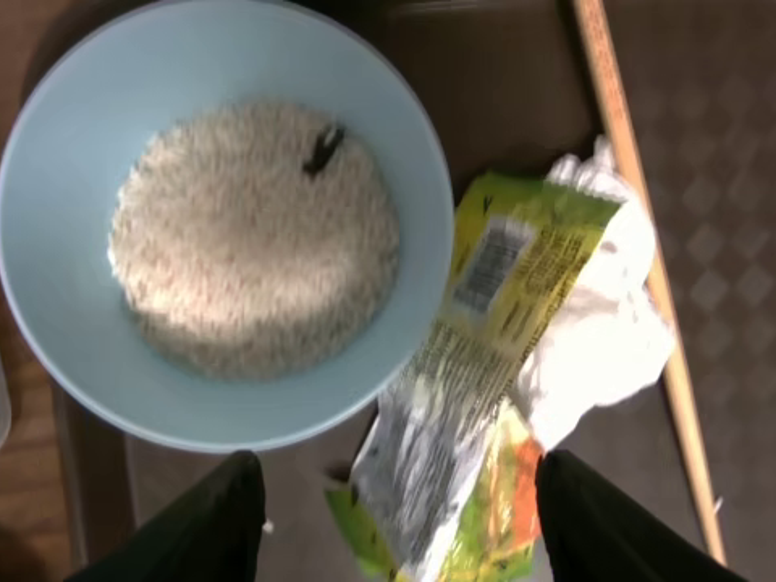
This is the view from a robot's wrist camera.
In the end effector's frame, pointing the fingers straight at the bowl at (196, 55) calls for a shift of 6.0 cm left and 6.7 cm up.
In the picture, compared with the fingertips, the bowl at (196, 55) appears higher.
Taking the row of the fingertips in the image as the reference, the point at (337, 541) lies below it.
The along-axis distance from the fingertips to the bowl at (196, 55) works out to 9.8 cm.
